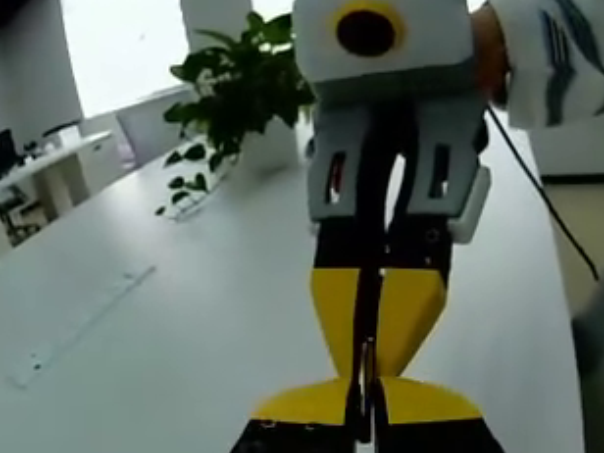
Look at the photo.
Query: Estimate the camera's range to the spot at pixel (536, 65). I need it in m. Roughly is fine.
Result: 0.20 m
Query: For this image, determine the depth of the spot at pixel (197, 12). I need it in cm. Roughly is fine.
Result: 266 cm
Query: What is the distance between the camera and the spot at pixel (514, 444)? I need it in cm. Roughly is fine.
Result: 24 cm
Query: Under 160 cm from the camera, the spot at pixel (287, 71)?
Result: yes
